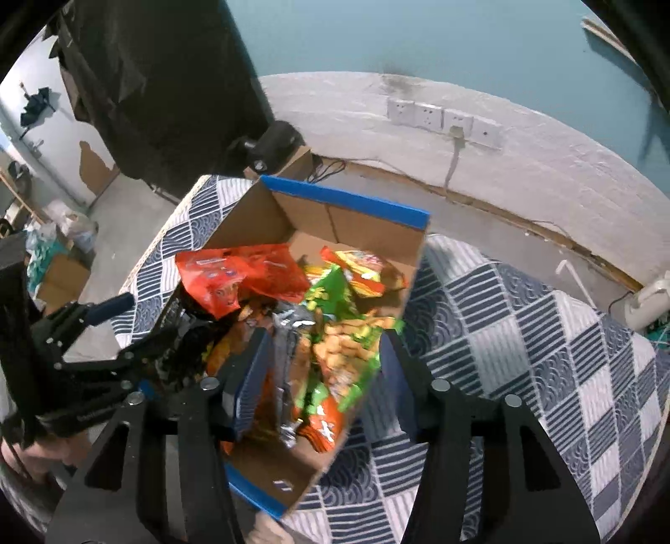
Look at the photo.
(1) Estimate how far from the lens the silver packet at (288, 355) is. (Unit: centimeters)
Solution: Looks like 19.3 cm.
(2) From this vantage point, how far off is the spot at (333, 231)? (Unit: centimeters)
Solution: That's 35.2 cm.
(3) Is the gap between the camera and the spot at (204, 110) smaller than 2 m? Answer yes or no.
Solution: Yes.
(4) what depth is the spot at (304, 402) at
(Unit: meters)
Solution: Somewhere near 0.225 m.
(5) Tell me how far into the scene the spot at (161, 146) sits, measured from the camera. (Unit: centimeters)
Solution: Approximately 63.9 cm.
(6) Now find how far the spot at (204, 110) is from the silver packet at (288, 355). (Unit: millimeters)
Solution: Looks like 867 mm.
